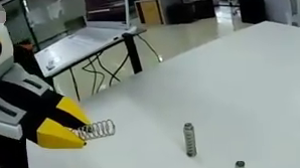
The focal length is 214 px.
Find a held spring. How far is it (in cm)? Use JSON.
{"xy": [97, 131], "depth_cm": 20.8}
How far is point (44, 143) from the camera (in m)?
0.202
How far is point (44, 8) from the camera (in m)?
4.972
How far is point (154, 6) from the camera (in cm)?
456.4
